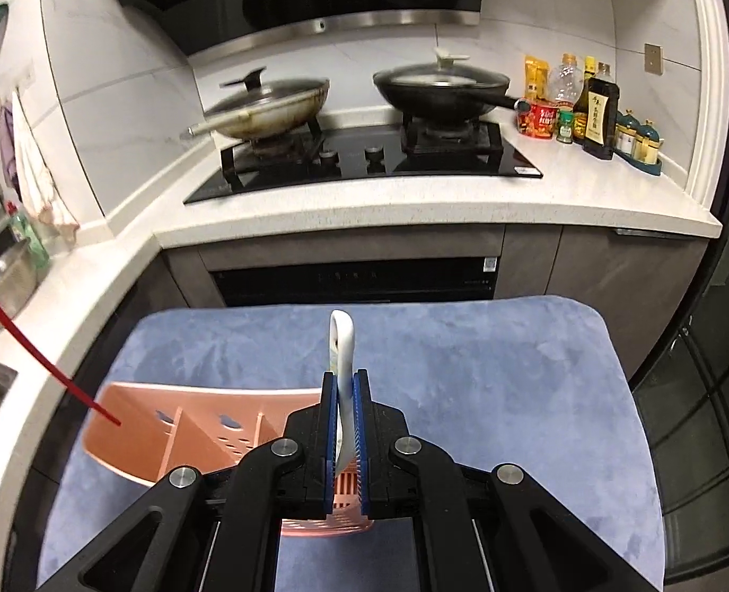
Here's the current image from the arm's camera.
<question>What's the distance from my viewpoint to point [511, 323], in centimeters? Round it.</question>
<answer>37cm.</answer>
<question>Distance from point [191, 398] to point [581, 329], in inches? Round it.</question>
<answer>16in.</answer>
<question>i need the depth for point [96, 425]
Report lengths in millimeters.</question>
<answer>160mm.</answer>
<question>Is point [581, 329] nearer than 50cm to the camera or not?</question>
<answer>Yes.</answer>
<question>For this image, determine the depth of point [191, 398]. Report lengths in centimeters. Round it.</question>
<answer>19cm.</answer>
